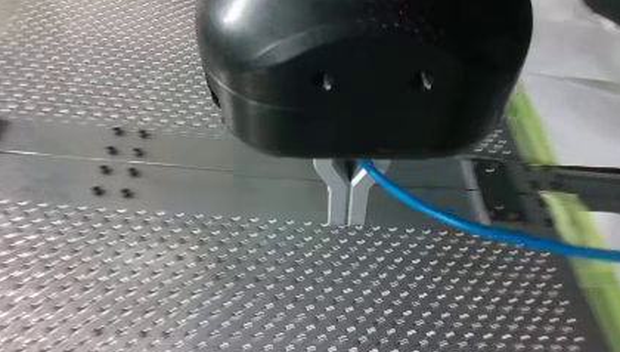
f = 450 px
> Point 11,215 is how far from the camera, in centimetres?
46.3
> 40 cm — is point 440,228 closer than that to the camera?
No.
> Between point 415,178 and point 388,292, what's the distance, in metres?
0.167
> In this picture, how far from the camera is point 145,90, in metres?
0.604
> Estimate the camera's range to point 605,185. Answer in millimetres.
611
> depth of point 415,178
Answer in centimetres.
56.9
